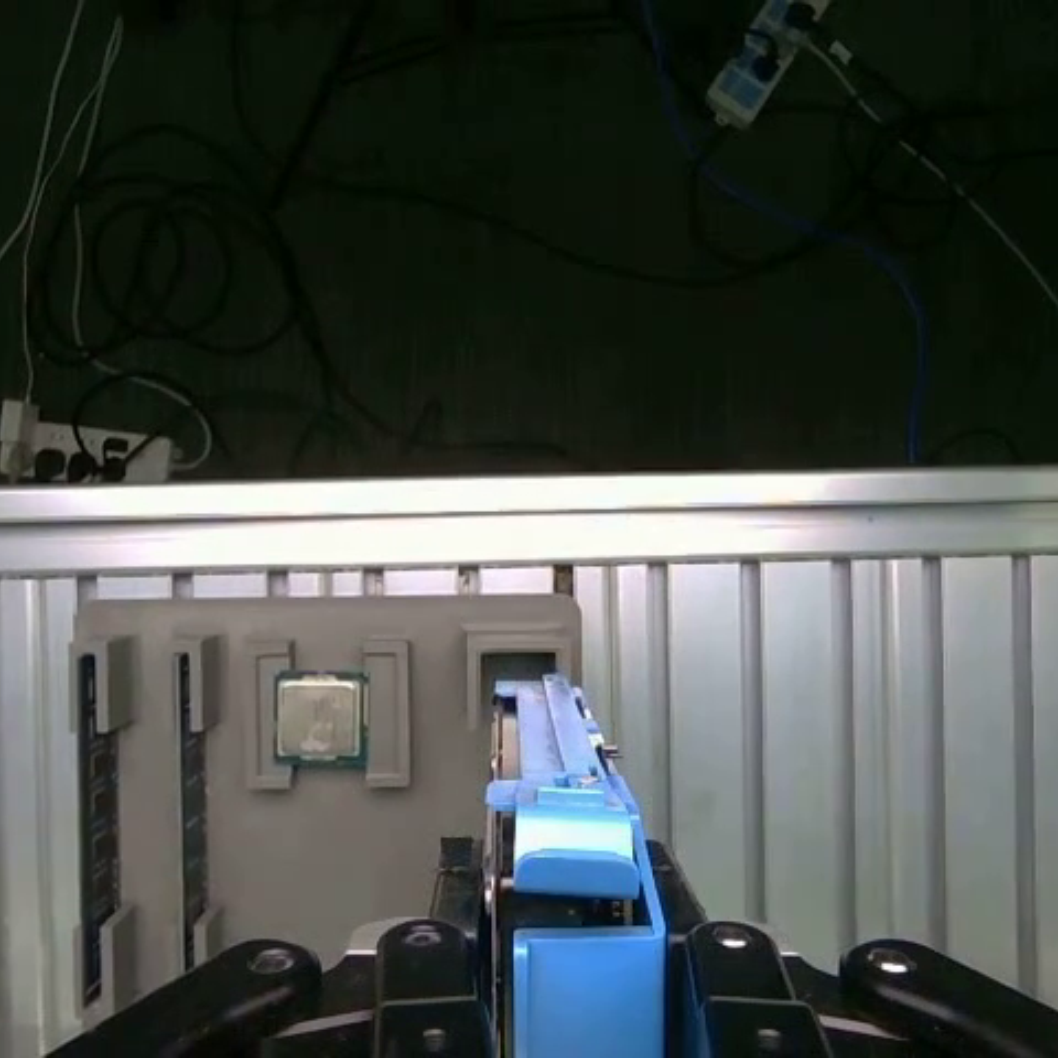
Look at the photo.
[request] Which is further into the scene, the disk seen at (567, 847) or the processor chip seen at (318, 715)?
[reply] processor chip
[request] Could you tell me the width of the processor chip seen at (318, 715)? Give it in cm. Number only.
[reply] 3.7
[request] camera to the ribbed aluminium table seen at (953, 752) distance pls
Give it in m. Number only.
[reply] 0.377
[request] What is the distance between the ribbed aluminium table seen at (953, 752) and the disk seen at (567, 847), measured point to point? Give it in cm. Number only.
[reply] 32.0
